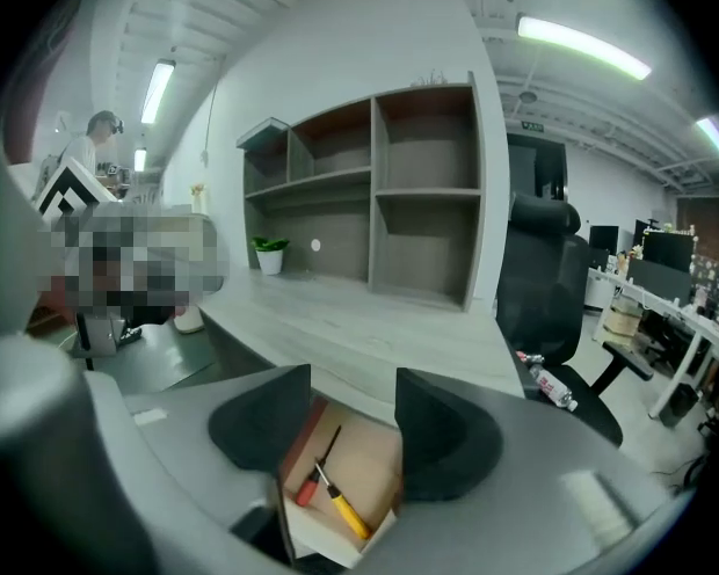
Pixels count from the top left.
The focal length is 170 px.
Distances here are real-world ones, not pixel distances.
Q: how far the spot at (477, 157) from the spot at (478, 333)
A: My estimate is 40.1 cm.
Q: What's the as-the-crow-flies distance from the spot at (335, 437) to the spot at (389, 253)?
A: approx 50.0 cm
Q: Along the viewing direction, how far away is the spot at (428, 130)?
A: Somewhere near 39.3 cm.
Q: Guess how far the spot at (477, 157) is from the lens.
A: That's 31.4 cm.
Q: From the camera's point of view, is the spot at (335, 437) or the spot at (389, 253) farther away?
A: The spot at (389, 253) is further away.
Q: What depth would a depth sensor at the camera report for the spot at (416, 274)?
A: About 53.8 cm.
